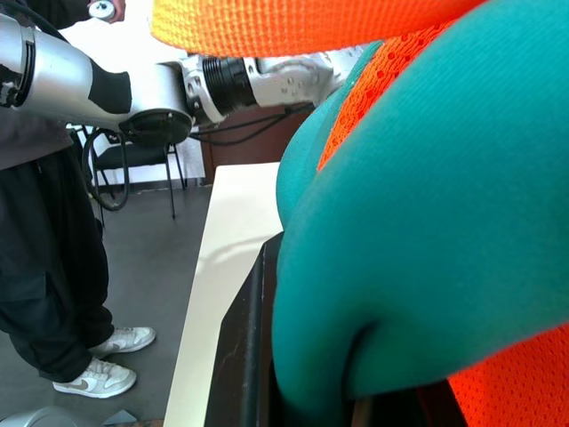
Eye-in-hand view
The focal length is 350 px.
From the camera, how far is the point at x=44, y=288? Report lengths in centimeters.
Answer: 88.0 centimeters.
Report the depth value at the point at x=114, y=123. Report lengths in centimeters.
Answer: 30.9 centimeters.
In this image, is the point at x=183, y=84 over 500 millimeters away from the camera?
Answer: No.
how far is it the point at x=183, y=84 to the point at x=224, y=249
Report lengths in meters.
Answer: 0.225 meters.
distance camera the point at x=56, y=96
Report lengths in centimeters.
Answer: 27.9 centimeters.
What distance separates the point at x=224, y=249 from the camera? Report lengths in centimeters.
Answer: 47.0 centimeters.
